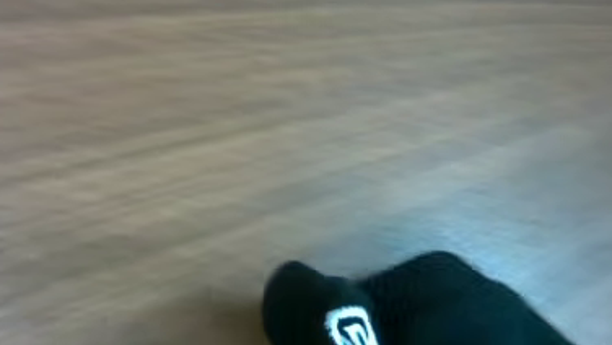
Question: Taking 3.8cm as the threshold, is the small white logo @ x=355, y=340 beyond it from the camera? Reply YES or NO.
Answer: YES

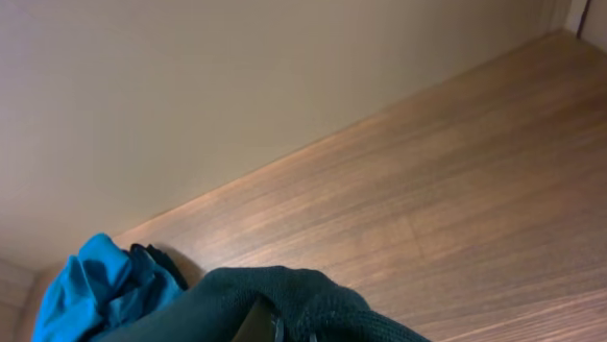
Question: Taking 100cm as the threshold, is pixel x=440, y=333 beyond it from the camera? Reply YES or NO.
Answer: NO

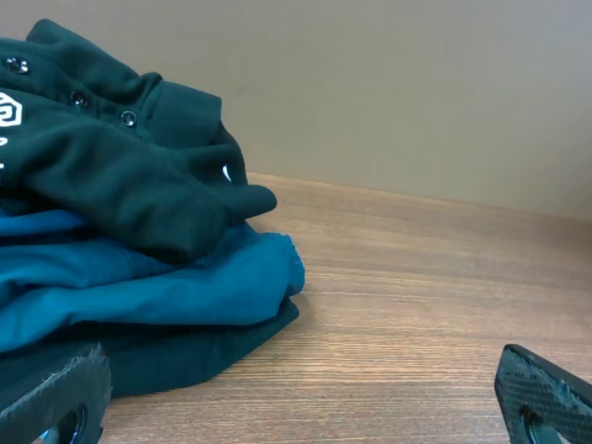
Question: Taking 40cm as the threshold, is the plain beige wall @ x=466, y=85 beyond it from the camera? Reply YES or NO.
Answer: YES

